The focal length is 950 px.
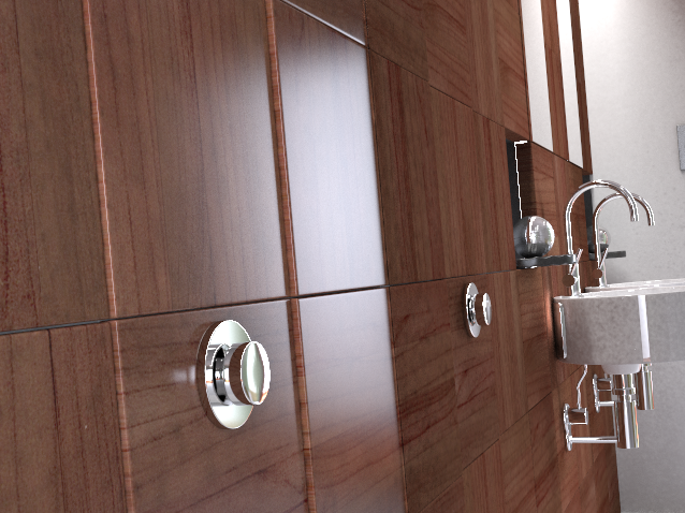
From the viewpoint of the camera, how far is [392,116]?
1.27 meters

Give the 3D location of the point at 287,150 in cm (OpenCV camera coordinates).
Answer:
(-6, -11, 101)

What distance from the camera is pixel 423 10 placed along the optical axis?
125 centimetres

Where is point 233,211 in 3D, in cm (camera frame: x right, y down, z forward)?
(-10, -4, 89)

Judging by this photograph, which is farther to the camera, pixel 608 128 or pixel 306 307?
pixel 608 128

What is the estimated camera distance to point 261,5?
3.26 ft

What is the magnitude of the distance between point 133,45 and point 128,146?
9cm

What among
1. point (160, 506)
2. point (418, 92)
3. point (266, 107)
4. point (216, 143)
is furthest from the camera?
point (418, 92)

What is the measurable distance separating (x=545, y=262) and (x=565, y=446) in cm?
23

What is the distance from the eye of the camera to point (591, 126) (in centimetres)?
117

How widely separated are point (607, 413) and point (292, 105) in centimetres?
54

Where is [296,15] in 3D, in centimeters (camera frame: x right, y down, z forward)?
(-5, -27, 106)

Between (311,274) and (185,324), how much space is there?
26cm

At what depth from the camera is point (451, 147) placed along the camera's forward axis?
48.8 inches

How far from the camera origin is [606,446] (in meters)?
1.17

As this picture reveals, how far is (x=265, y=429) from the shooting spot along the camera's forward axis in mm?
916

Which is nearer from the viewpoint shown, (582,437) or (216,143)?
(216,143)

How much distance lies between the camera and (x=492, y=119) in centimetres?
122

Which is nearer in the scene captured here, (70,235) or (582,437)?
(70,235)

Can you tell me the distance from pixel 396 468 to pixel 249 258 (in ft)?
1.49

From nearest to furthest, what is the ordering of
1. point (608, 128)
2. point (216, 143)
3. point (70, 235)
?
point (70, 235)
point (216, 143)
point (608, 128)

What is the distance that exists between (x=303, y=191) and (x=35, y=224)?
1.42 ft

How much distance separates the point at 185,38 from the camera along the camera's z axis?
839mm
